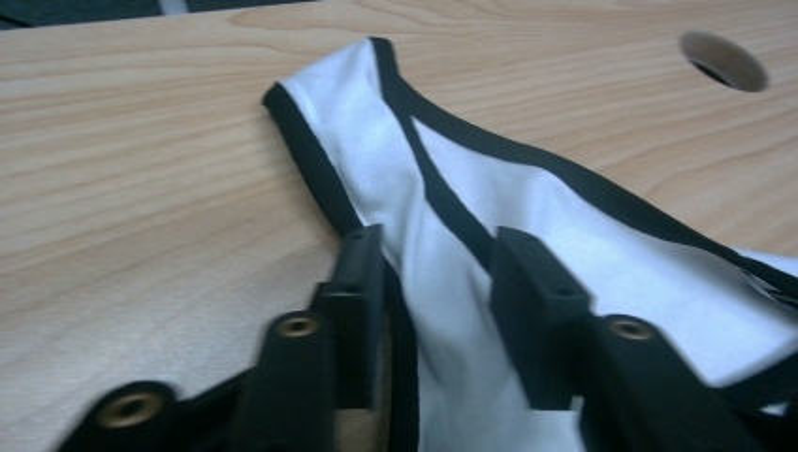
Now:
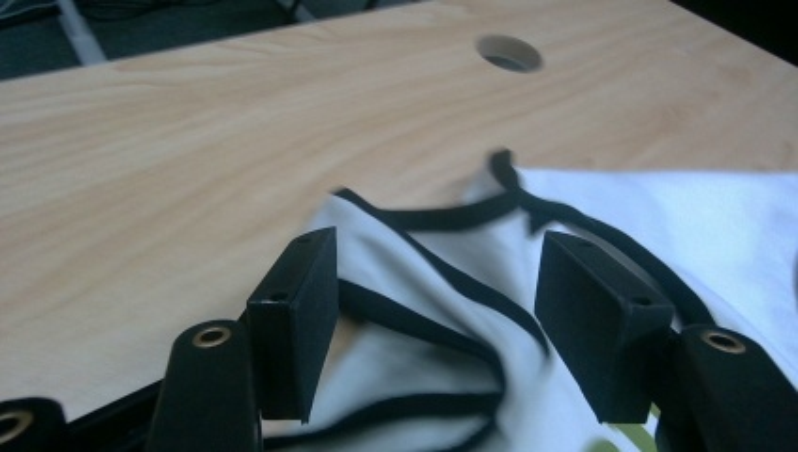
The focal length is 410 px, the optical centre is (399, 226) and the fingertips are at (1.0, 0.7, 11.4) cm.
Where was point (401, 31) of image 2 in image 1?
[585, 12]
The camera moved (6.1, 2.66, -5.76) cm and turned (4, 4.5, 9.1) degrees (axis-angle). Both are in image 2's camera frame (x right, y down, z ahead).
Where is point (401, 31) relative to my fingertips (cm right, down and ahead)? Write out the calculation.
Match in image 1: (585, 12)
Lens distortion: small
Corrected for the turn = (585, 12) rotated by (-4, -4.5, -9.1) degrees = (511, 30)
Disparity in x = 511 - 401 = 110 px
Pixels from centre = 511 - 399 = 112 px
Depth = (focal length * move right - pixels from centre * move ahead) / disparity = (410 * 6.1 - 112 * (-5.76)) / 110 = (2501 - (-645.12)) / 110 = 3146.12 / 110 = 28.6 cm
Right of the camera: about 0.2 cm
Down from the camera: about -13.7 cm
Offset = (right, down, depth) - fingertips = (0.2, -13.7, 28.6) - (1.0, 0.7, 11.4) = (-0.8, -14.4, 17.2) cm
Between the fingers? no
